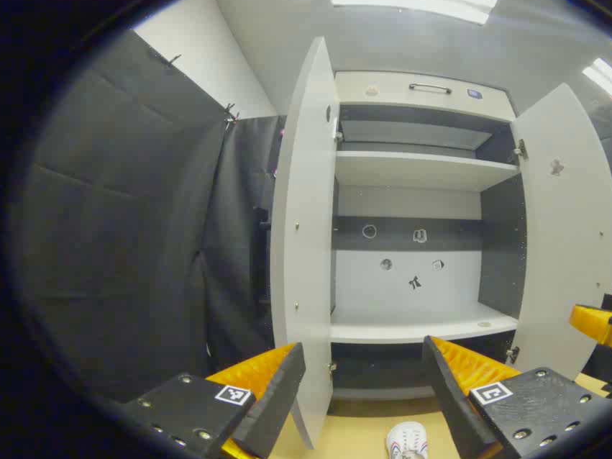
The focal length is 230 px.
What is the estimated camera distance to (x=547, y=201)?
28.3 cm

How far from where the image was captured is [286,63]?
1.77 meters

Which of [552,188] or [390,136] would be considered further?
[390,136]

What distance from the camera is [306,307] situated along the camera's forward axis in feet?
0.91

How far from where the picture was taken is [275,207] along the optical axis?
0.731 ft

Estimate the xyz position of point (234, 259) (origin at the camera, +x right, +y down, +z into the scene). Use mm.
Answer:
(-248, 112, 750)

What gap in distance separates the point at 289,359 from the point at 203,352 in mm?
845

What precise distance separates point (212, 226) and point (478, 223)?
37.01 inches

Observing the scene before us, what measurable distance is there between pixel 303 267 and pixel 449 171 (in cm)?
51.0

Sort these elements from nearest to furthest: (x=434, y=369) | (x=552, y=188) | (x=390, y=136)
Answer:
(x=434, y=369)
(x=552, y=188)
(x=390, y=136)

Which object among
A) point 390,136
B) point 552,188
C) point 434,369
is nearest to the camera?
point 434,369

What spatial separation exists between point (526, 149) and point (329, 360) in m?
0.76

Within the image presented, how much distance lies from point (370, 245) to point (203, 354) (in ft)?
2.62

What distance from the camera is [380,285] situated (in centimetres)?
68.5

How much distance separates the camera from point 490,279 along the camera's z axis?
525 millimetres

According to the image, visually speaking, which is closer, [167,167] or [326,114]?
[326,114]

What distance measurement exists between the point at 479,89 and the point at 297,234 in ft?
2.46

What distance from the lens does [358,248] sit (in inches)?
27.95

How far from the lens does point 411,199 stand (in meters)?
0.68

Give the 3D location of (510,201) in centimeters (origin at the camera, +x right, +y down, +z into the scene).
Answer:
(55.4, -9.2, 43.9)

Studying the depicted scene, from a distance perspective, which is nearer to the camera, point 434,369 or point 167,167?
point 434,369

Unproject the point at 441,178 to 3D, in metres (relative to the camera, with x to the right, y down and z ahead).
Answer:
(0.395, -0.174, 0.577)

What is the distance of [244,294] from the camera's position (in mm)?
721
